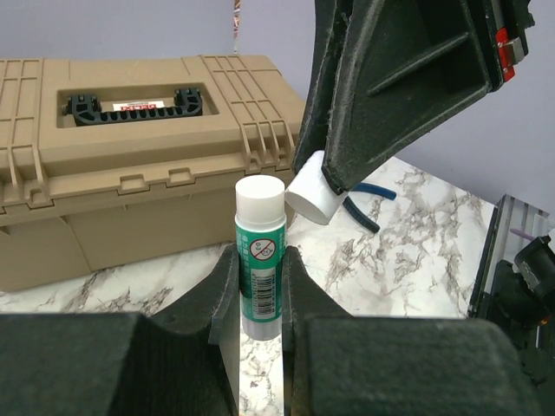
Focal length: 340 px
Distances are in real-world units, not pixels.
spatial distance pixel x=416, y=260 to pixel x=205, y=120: 0.42 m
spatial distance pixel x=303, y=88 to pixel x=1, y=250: 0.72 m
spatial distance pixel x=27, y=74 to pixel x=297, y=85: 0.61 m
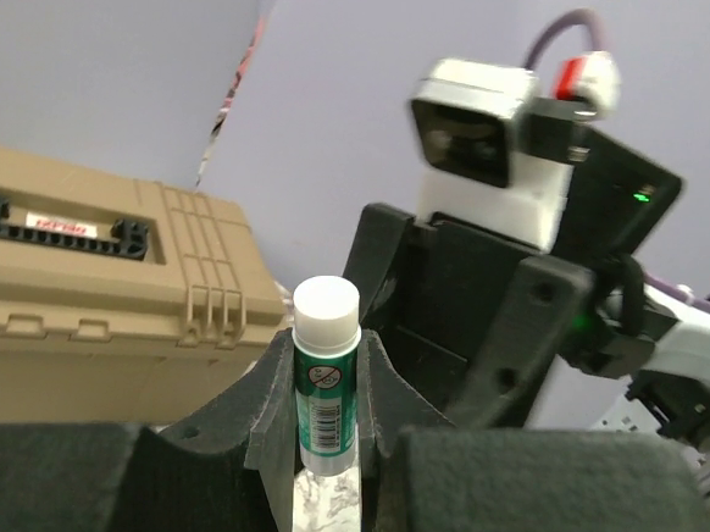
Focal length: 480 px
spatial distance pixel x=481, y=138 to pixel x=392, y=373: 0.11 m
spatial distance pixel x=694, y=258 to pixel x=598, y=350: 0.53 m
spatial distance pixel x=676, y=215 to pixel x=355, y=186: 0.50 m
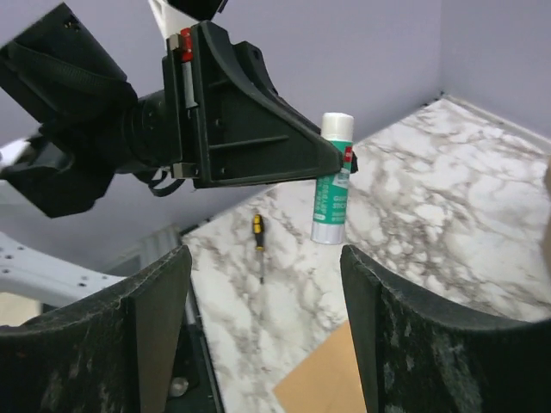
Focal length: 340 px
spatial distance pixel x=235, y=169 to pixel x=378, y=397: 0.15 m
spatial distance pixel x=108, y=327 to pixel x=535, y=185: 0.70 m
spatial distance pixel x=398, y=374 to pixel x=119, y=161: 0.25 m
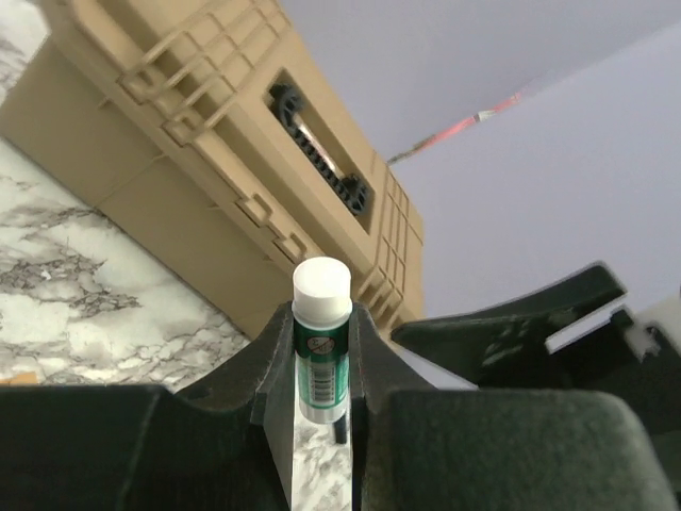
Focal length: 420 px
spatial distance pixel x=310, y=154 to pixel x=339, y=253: 0.10 m
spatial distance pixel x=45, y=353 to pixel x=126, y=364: 0.07 m
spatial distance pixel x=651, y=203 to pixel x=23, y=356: 0.87 m
